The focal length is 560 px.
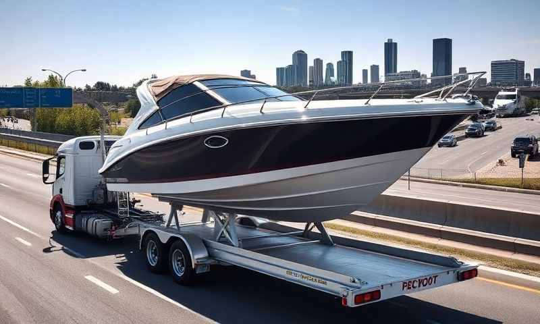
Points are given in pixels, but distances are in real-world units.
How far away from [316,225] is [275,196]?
1.48 m

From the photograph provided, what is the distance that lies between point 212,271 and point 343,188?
3.56 metres

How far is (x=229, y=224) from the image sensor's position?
989cm

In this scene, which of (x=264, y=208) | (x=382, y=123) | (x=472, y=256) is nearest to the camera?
(x=382, y=123)

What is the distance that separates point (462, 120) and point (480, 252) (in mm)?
4175

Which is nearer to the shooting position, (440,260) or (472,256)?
(440,260)

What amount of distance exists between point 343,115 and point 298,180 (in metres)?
1.29

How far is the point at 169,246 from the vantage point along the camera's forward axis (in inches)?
404

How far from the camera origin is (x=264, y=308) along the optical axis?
28.2ft

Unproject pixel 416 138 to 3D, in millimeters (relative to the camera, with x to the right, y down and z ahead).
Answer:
(2145, -350, 8219)

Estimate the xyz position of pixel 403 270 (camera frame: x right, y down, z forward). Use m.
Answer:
(1.93, 1.57, 8.13)

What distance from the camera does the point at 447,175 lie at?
33625mm

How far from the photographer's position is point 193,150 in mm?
9516

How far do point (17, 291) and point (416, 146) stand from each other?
22.5 ft

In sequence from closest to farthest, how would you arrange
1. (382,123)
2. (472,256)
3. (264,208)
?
(382,123) → (264,208) → (472,256)

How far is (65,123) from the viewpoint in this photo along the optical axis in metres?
62.3

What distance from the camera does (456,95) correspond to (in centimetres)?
836

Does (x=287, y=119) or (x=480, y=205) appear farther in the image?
(x=480, y=205)

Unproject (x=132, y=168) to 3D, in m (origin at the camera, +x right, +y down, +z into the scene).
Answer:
(-2.78, 0.13, 11.37)

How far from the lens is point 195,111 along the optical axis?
9.83 m

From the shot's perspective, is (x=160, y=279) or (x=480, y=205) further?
(x=480, y=205)

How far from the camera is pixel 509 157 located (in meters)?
41.0

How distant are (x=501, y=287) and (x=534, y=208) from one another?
43.6 feet
